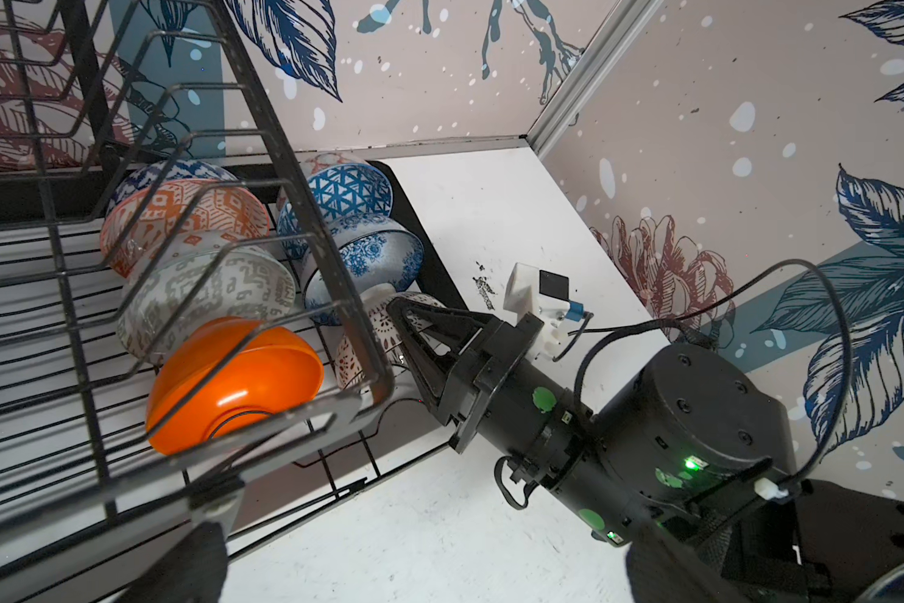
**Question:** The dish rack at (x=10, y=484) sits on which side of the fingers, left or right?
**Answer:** left

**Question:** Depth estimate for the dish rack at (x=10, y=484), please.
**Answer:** 26.3 centimeters

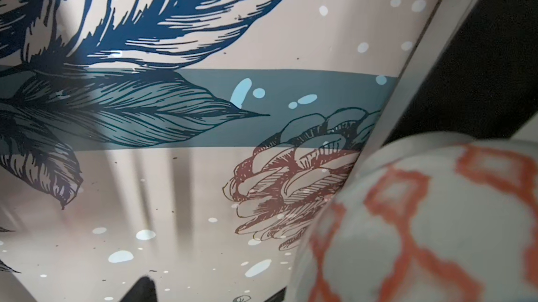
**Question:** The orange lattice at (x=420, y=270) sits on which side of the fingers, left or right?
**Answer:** right

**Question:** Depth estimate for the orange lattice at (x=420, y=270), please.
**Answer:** 5.7 centimeters

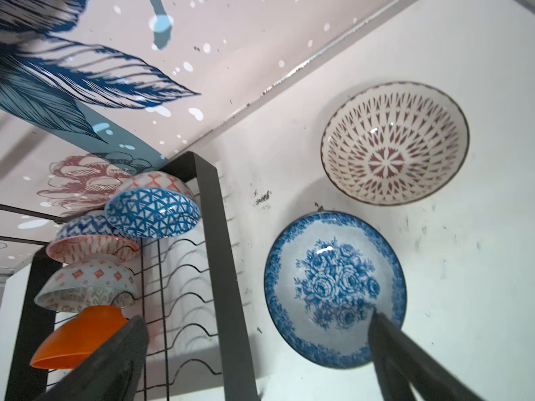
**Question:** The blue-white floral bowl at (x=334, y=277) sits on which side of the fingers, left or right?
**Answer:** right

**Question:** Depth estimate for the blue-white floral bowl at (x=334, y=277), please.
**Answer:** 23.9 centimeters

